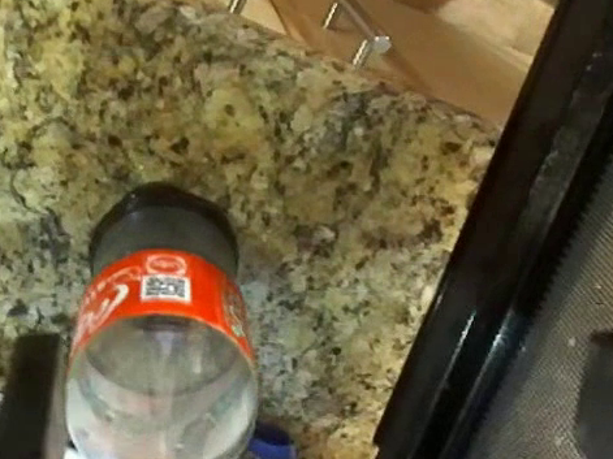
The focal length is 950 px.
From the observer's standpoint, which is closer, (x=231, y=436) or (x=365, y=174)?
(x=231, y=436)

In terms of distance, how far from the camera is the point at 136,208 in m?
0.432

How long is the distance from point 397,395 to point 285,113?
0.156 meters

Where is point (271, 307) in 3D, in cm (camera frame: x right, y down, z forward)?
(-1.9, 4.1, 50.3)

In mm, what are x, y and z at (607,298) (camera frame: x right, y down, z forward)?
(110, 26, 378)

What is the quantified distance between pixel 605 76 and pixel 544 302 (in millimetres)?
95

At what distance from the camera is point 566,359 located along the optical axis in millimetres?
395

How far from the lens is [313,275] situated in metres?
0.499

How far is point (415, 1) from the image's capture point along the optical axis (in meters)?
1.285

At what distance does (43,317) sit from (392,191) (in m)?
0.191

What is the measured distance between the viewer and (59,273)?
48.1 centimetres

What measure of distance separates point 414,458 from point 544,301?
107 mm

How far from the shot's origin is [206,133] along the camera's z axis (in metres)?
0.460

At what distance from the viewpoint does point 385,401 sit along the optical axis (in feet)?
1.761

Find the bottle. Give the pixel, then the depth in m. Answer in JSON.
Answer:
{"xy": [163, 367], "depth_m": 0.333}

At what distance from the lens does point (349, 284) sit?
0.504 m

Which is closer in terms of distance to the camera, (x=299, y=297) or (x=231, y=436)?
(x=231, y=436)

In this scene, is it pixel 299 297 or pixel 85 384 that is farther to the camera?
pixel 299 297
